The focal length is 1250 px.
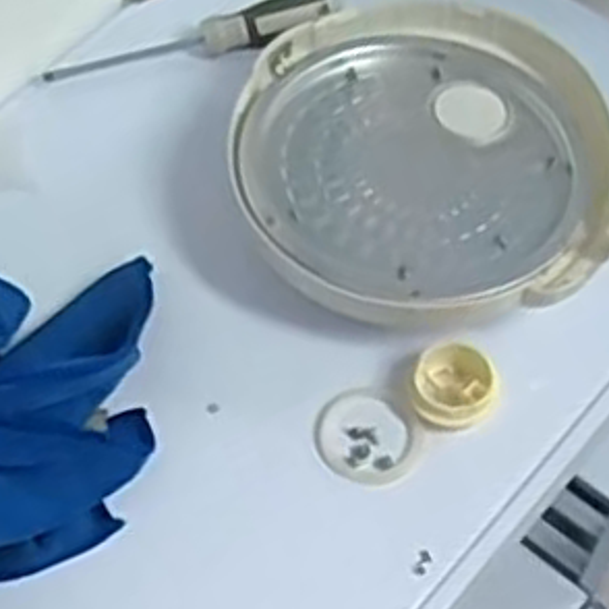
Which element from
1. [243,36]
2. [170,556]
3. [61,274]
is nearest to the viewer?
[170,556]

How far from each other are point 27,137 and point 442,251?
0.272 metres

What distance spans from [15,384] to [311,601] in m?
0.178

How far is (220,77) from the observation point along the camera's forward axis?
77.6cm

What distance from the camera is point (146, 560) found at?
610 millimetres

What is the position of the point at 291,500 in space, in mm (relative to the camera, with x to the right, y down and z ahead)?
(-7, 99, 627)

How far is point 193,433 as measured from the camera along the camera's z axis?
2.111 feet

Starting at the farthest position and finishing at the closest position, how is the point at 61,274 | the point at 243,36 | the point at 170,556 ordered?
the point at 243,36 → the point at 61,274 → the point at 170,556

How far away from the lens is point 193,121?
2.491 feet

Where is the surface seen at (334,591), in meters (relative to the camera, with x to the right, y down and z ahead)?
(0.015, 0.140, 0.603)

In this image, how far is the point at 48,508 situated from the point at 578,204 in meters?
0.316

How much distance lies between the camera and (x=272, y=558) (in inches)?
24.13

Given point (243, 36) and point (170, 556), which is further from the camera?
point (243, 36)

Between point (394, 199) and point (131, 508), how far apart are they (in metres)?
0.214

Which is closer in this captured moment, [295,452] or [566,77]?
[295,452]

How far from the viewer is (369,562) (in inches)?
23.96

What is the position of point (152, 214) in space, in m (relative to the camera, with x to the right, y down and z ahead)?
(-0.088, -0.051, 0.725)

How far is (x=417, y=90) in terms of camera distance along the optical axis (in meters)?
0.724

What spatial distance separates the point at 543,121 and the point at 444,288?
0.137m

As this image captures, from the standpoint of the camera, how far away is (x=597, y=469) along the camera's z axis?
1.475 meters

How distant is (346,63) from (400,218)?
0.111 meters

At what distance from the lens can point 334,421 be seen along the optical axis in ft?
2.128
